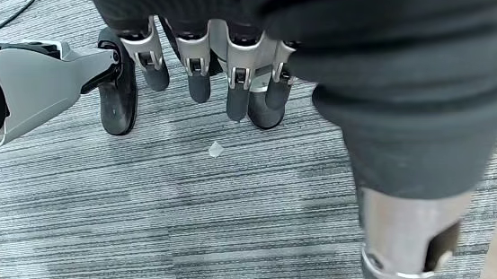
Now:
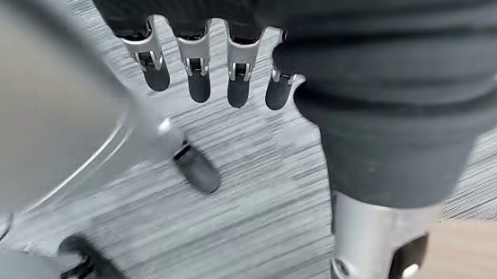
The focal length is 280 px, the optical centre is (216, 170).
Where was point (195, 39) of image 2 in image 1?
on the gripper
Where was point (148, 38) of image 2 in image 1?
on the gripper
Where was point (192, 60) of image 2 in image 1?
on the gripper
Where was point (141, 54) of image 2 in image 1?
on the gripper
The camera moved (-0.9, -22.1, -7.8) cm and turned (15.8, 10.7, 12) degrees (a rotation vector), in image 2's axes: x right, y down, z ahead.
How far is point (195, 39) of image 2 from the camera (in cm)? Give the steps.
Same point in image 1: it moves with the camera, so can't triangulate
Estimated depth ≈ 12.8 cm
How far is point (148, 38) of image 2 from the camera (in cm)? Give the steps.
Same point in image 1: it moves with the camera, so can't triangulate
Estimated depth ≈ 11.7 cm
